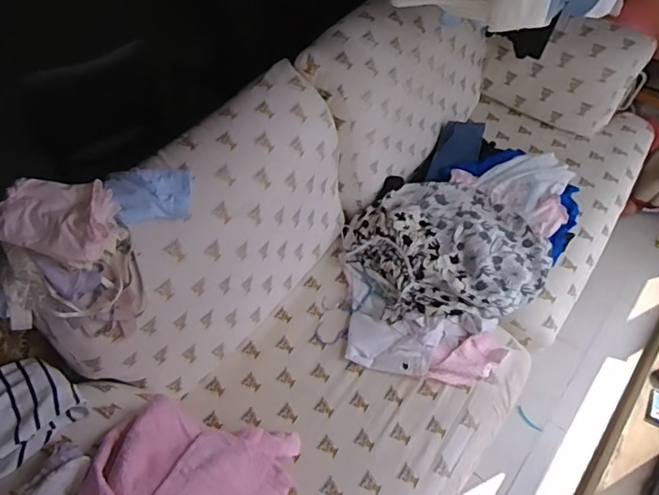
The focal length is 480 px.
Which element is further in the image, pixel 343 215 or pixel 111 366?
pixel 343 215

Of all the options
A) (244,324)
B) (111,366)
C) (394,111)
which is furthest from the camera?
(394,111)

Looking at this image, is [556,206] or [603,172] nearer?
[556,206]

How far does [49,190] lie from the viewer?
84.5 cm

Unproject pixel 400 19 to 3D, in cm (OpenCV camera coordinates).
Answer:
(19.7, -65.2, 139.9)

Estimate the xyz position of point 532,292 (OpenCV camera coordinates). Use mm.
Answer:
(540, 121, 1378)

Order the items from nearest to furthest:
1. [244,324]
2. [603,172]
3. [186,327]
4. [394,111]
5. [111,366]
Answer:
[111,366] < [186,327] < [244,324] < [394,111] < [603,172]

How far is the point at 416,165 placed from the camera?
168.5 centimetres

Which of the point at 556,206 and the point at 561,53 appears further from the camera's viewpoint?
the point at 561,53

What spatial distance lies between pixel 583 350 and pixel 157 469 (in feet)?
4.855

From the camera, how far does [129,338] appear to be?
3.131 feet

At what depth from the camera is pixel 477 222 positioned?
144.2 centimetres

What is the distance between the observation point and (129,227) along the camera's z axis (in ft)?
3.001

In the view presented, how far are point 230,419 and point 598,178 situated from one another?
1420 millimetres

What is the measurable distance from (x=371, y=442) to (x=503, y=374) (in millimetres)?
398

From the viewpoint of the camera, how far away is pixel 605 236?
1.639 meters

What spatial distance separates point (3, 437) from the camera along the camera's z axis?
795mm

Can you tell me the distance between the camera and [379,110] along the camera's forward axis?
1.358 meters

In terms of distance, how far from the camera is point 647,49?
5.664 feet

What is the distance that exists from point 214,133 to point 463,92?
41.19 inches

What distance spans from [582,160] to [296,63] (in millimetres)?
1091

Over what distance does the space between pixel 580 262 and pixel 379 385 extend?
75.0cm

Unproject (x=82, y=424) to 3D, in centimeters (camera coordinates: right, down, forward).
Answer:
(-46.7, 33.5, 86.8)
